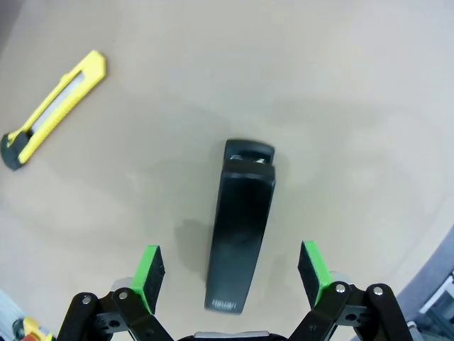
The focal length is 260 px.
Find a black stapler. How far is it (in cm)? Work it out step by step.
Position in the image: (241, 214)
Edge pixels: (214, 223), (264, 230)
Span in pixels = sqrt((264 - 214)**2 + (230 - 223)**2) = 50 px
Real span ~ 2.7 cm
Depth = focal length * real span / span in pixels = 260 * 2.7 / 50 = 14.0 cm
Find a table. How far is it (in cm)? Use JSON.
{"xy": [355, 106], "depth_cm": 15.9}
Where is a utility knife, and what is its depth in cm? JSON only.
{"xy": [53, 117], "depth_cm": 16.9}
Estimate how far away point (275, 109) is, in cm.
16.4
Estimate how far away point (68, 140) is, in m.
0.180
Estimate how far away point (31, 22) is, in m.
0.155
